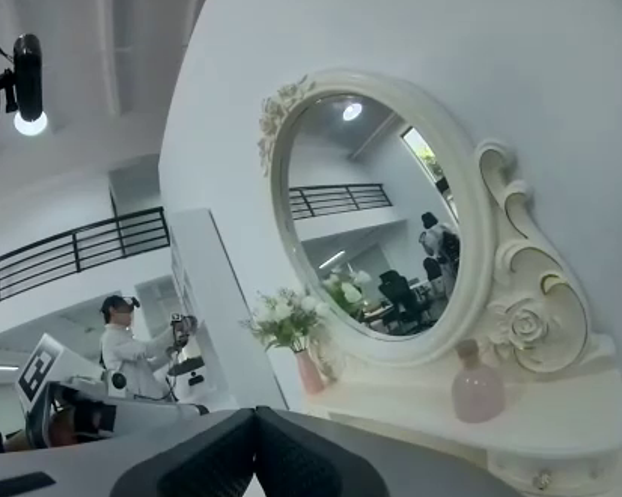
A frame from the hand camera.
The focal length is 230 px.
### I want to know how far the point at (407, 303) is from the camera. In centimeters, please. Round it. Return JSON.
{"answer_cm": 48}

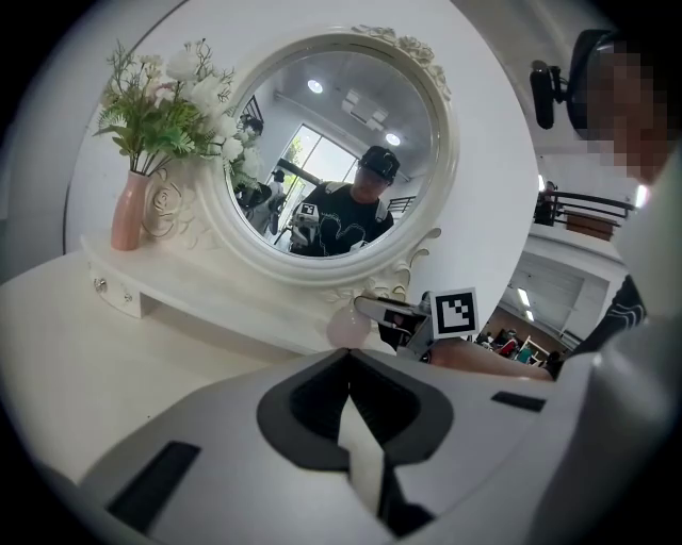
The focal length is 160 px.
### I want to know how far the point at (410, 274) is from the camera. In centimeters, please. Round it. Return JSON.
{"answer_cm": 40}

